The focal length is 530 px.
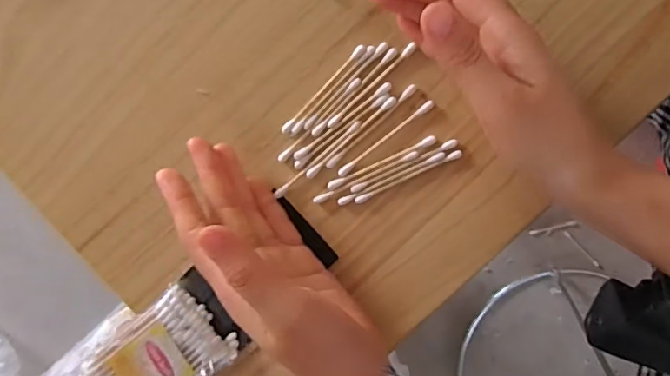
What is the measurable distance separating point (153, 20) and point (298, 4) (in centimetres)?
8.9

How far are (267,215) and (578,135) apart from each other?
17.5 centimetres

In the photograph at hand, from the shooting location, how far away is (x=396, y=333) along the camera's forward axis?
330 mm

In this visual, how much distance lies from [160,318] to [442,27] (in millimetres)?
245

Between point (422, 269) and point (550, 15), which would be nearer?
point (550, 15)

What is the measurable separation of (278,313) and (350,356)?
1.66 inches

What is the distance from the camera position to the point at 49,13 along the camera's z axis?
0.331m

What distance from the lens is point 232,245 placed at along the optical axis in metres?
0.237

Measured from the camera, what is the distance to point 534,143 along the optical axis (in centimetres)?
22.6

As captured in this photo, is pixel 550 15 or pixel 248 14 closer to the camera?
pixel 550 15

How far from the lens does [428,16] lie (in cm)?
21.6

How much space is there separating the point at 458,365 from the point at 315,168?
22.68 inches

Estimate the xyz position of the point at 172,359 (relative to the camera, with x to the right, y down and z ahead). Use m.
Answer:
(-0.097, 0.103, 0.345)

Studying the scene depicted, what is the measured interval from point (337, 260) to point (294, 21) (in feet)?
0.477

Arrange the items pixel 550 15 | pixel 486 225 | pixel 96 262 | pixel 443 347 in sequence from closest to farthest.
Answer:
pixel 550 15
pixel 486 225
pixel 96 262
pixel 443 347

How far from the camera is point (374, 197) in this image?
1.039ft

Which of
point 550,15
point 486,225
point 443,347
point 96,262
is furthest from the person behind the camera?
point 443,347

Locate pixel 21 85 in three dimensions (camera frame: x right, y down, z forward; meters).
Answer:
(-0.193, -0.065, 0.343)

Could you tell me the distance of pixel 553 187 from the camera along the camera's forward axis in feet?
0.775

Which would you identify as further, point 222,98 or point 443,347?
point 443,347

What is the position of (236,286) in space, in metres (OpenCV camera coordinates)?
(-0.042, 0.042, 0.243)

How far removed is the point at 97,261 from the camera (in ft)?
1.174

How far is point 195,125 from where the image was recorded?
0.327 meters
